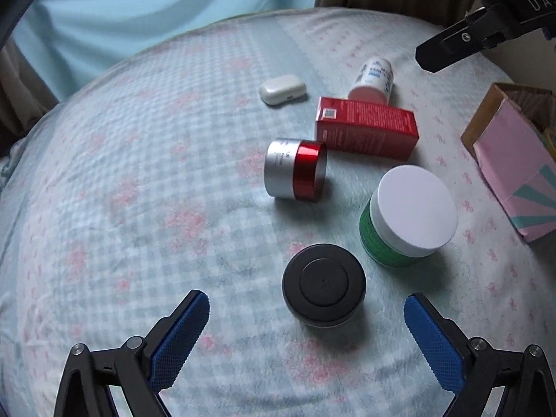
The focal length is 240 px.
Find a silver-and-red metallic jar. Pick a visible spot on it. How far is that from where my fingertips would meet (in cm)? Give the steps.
Where the fingertips would meet: at (307, 289), depth ≈ 13.1 cm
Silver-and-red metallic jar: at (295, 169), depth ≈ 17.5 cm
Ahead = object depth - fingertip depth = 17.5 - 13.1 = 4.4 cm
Right of the fingertips ≈ -0.9 cm
Down from the fingertips ≈ -7.8 cm
Distance = sqrt(ahead^2 + right^2 + down^2) = sqrt(4.4^2 + (-0.9)^2 + (-7.8)^2) = 9.0 cm
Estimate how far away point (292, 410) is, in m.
0.136
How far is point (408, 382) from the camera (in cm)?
14.5
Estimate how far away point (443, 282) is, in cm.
18.1
